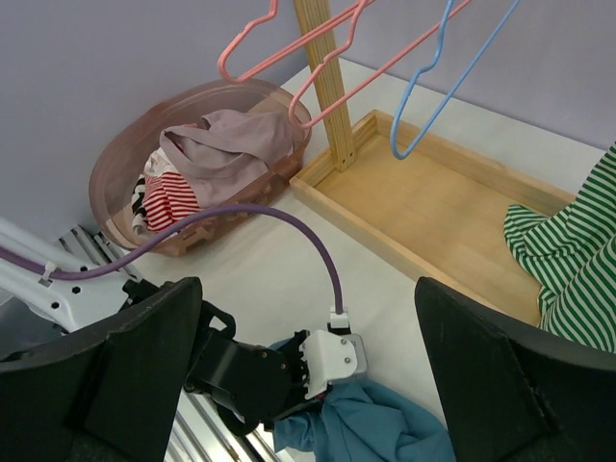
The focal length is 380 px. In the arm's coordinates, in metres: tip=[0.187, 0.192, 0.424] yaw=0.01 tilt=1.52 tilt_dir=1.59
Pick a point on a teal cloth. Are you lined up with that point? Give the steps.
Teal cloth: pixel (364, 423)
Where the gripper would land if it went straight down: (378, 436)
Error right in the image: about -0.015 m
Error up in the image: about 0.013 m
Image right, in the arm's axes = (cos(yaw), sin(yaw)) = (cos(0.01), sin(0.01)) = (1.000, 0.010)
Image up, in the arm's axes = (-sin(yaw), cos(yaw)) = (-0.010, 1.000)
Move = error right * image right + error up * image up = -0.015 * (1.000, 0.010) + 0.013 * (-0.010, 1.000) = (-0.015, 0.013) m
New position = tip + move = (0.187, 0.192) + (-0.015, 0.013) = (0.172, 0.205) m
Length of the move = sqrt((-0.015)^2 + 0.013^2) = 0.01985 m
Lined up (within 0.02 m)? 0.01985 < 0.02, so yes
